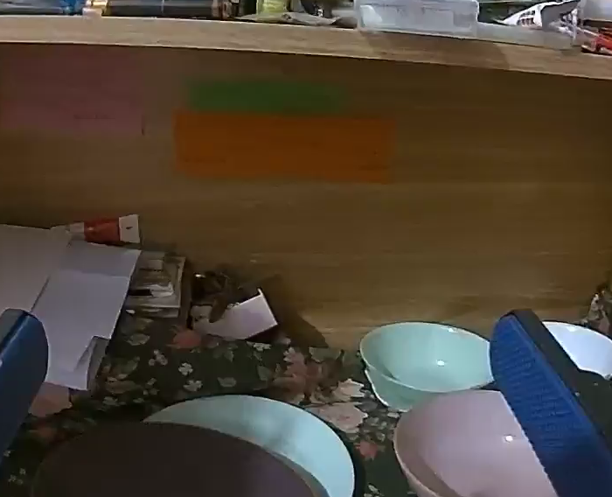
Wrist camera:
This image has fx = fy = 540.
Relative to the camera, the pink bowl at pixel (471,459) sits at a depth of 42.5cm.
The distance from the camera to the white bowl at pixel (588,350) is 55.1cm.
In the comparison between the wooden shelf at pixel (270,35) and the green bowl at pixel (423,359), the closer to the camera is the wooden shelf.
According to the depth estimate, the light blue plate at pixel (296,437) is 45.2cm from the camera.
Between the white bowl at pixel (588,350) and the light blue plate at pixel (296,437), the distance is 34.6cm.
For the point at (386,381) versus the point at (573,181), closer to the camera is the point at (386,381).
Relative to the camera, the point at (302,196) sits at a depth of 52.7cm.
